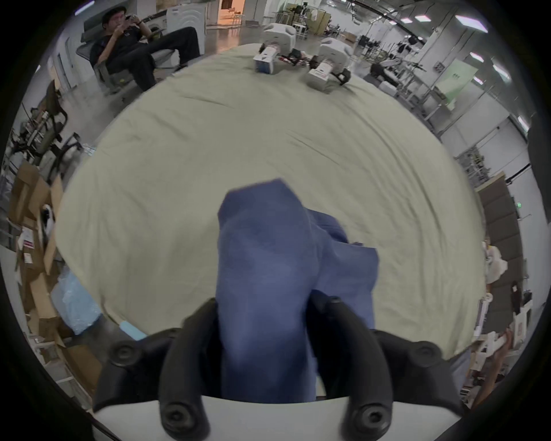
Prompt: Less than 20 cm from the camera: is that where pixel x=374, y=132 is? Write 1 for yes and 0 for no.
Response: 0

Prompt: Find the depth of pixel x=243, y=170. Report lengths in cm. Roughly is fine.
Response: 22 cm

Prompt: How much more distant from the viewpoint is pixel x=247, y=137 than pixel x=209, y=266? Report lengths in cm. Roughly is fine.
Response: 7 cm

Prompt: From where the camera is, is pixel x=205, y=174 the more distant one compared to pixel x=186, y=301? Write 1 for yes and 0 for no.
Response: 1

